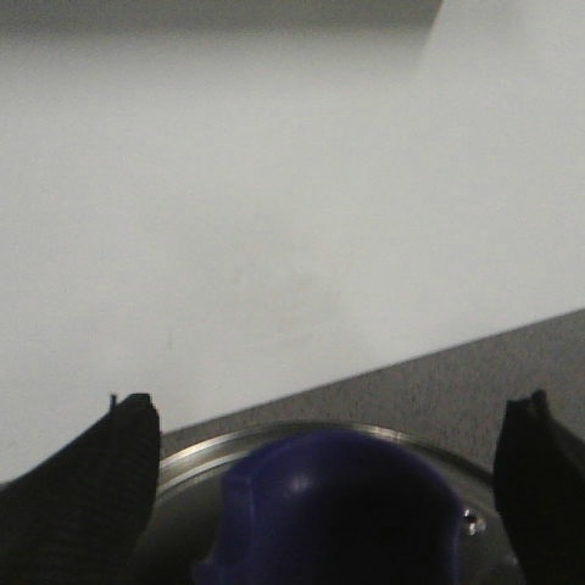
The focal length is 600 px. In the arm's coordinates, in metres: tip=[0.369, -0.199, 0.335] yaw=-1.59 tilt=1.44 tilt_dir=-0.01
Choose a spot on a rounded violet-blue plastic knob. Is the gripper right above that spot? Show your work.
Rounded violet-blue plastic knob: pixel (327, 506)
Where the gripper would land: (324, 563)
Gap right in the image ≈ 0.000 m
Gap up in the image ≈ 0.012 m
Image right, in the arm's axes = (cos(yaw), sin(yaw)) = (cos(-1.59), sin(-1.59)) = (-0.019, -1.000)
Image up, in the arm's axes = (-sin(yaw), cos(yaw)) = (1.000, -0.019)
Move = gap right * image right + gap up * image up = 0.000 * (-0.019, -1.000) + 0.012 * (1.000, -0.019) = (0.012, 0.000) m
Goal = tip + move = (0.369, -0.199) + (0.012, 0.000) = (0.381, -0.199) m
Distance to move = sqrt(0.012^2 + 0.000^2) = 0.012 m
Lined up (within 0.02 m)? 0.012 < 0.02, so yes
